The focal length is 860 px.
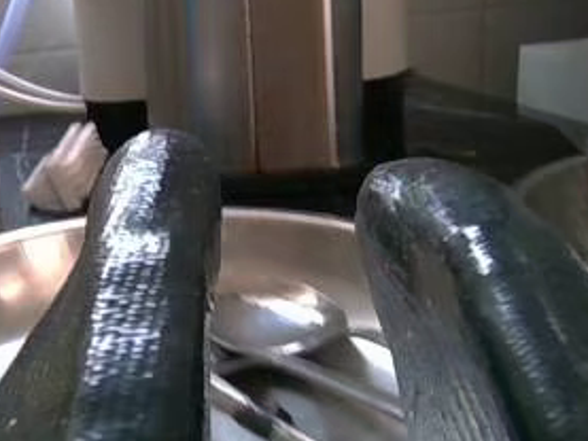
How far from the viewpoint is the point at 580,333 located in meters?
0.067

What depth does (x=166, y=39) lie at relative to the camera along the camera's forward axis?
15.82 inches

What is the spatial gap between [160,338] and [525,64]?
2.077ft

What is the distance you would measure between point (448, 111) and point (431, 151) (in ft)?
0.343

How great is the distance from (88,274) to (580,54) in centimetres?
58.9

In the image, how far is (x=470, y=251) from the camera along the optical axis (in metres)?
0.076

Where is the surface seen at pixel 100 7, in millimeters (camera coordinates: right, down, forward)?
(-112, -124, 477)

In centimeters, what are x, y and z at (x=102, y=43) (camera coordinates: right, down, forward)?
(-11.3, -10.5, 48.7)

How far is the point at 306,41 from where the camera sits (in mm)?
401

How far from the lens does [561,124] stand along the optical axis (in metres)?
0.540

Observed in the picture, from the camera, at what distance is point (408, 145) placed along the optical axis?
500mm

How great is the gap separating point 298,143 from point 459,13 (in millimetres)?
356

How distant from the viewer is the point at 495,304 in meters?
0.070

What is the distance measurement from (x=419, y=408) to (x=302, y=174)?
1.104 ft

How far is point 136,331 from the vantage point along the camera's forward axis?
0.209 feet

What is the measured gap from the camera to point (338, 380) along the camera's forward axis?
0.773ft

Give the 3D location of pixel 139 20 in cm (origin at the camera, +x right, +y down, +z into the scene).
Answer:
(-9.0, -11.7, 48.0)

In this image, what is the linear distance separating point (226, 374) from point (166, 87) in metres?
0.198
